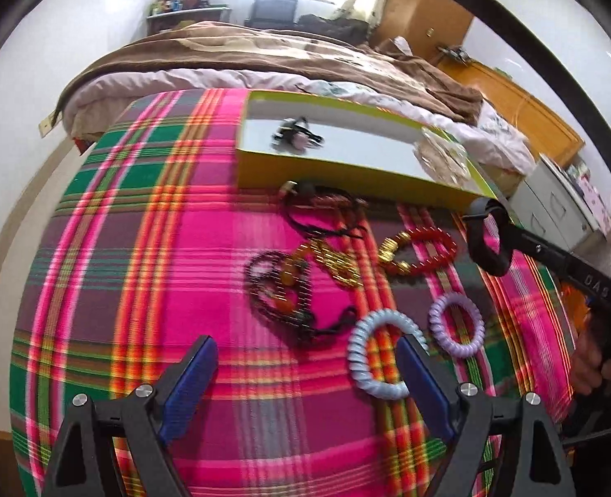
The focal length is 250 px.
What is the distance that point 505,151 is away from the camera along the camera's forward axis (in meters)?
0.77

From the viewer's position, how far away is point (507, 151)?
776 mm

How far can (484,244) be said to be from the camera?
0.452ft

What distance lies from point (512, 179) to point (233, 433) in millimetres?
1251

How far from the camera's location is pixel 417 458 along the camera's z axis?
96 mm

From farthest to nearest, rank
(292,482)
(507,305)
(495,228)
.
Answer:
1. (495,228)
2. (507,305)
3. (292,482)

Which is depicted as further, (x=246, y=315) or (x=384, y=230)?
(x=384, y=230)

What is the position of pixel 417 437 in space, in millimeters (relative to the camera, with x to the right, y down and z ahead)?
(65, 107, 105)

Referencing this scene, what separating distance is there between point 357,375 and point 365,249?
0.300ft

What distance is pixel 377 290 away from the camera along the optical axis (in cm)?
16.1

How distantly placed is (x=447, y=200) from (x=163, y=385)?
26.7 centimetres

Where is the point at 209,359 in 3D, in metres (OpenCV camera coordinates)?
(-0.044, 0.050, 0.101)

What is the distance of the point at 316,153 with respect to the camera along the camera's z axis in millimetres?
238

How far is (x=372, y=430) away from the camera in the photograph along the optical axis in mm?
105

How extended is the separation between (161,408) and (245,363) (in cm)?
6.0

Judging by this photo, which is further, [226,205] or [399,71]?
[399,71]

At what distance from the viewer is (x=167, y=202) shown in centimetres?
16.8
